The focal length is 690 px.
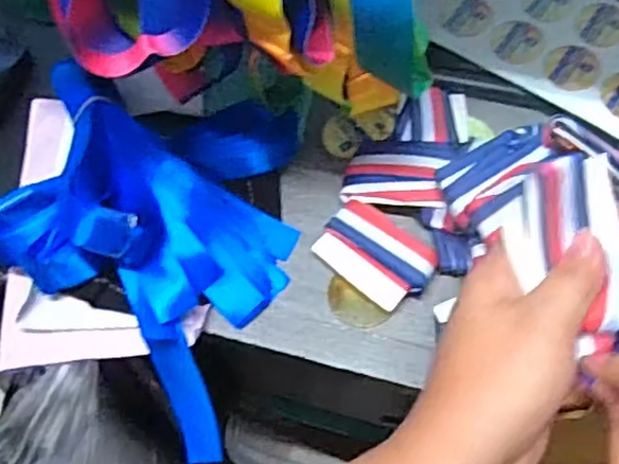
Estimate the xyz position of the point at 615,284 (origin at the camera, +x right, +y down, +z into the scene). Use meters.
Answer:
(0.131, 0.022, 0.291)

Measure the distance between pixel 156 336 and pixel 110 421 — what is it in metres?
0.269

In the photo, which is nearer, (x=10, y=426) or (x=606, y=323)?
(x=606, y=323)

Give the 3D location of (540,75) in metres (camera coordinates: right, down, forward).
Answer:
(0.175, -0.118, 0.513)

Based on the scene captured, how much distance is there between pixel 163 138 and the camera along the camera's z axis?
0.473 meters

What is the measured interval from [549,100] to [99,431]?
473mm

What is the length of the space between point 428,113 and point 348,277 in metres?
0.141

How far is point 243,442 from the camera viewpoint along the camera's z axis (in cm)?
79.0

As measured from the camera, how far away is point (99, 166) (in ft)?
1.435

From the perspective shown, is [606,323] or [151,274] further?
[151,274]

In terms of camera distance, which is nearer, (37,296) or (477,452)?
(477,452)

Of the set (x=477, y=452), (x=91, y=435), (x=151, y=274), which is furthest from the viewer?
(x=91, y=435)

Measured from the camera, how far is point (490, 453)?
0.260m

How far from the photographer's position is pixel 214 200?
18.06 inches

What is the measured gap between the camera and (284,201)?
0.494 metres

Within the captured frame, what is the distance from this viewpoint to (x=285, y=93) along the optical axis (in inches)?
19.14

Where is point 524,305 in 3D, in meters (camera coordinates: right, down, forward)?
(0.086, 0.029, 0.275)

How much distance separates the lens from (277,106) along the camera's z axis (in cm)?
48.3

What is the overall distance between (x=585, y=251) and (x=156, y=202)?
0.261 meters

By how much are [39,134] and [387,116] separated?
263 mm

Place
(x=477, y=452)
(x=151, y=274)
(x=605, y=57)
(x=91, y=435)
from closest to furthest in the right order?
(x=477, y=452) < (x=151, y=274) < (x=605, y=57) < (x=91, y=435)

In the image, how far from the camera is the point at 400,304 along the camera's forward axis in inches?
17.14

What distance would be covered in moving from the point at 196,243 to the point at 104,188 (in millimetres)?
65
